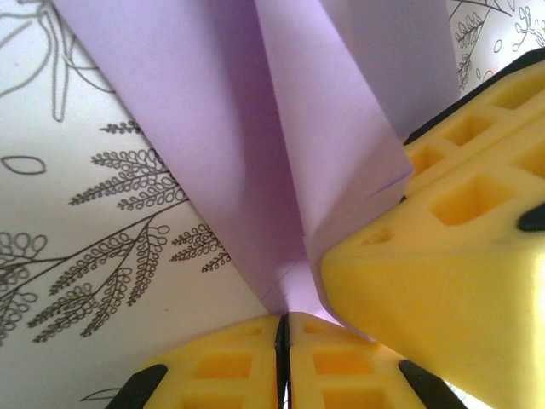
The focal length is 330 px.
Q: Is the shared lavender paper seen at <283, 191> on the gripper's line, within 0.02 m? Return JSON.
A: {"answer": false}
